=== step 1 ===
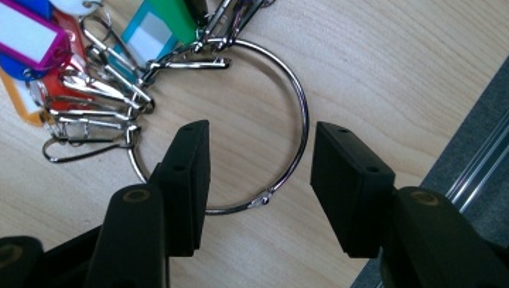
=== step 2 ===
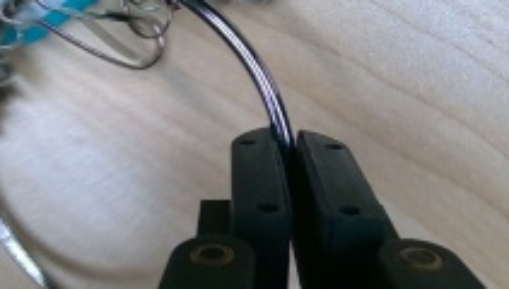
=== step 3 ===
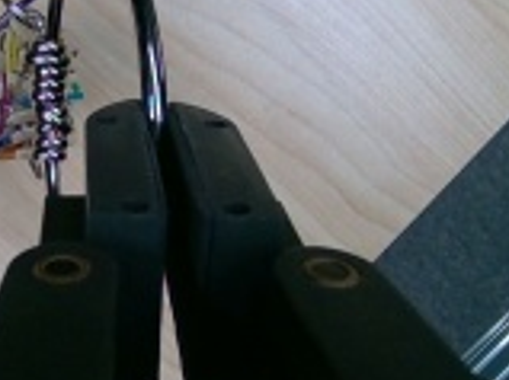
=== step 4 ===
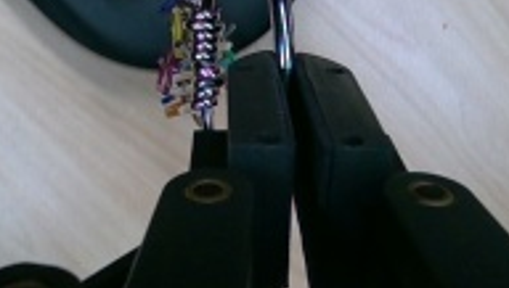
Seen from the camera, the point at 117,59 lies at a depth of 0.300 m.
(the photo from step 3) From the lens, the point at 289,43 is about 0.314 m away.
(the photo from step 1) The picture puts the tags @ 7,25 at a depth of 0.118 m.
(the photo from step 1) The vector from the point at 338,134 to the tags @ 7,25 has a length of 0.136 m.
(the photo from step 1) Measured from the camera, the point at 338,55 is 0.157 m away.
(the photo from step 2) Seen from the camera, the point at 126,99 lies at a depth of 0.137 m.
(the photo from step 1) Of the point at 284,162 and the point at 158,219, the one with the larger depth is the point at 284,162.
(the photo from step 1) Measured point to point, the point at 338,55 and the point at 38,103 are 0.144 m apart.
